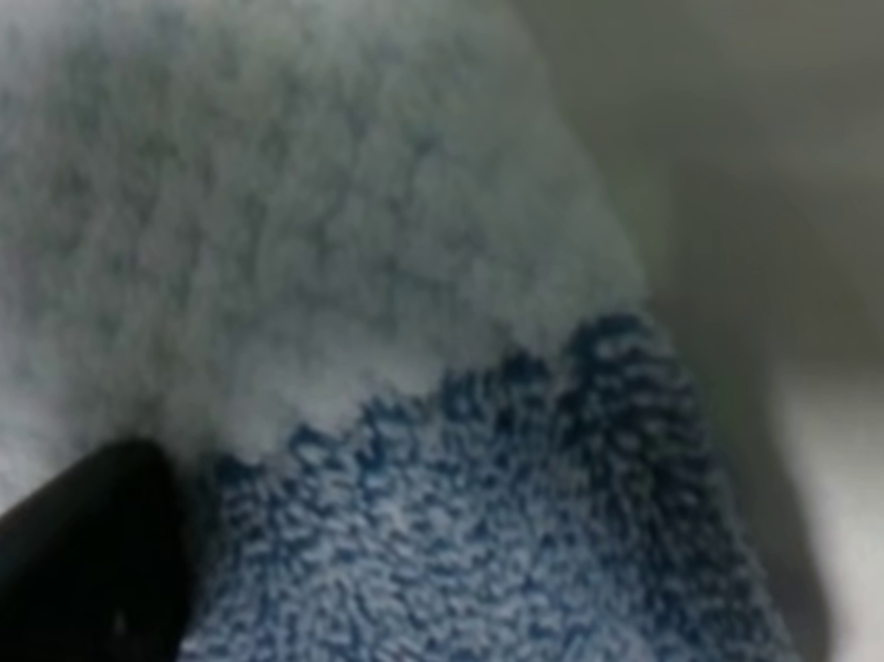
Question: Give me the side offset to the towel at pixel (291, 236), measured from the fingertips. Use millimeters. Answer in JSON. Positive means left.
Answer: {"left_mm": 32}

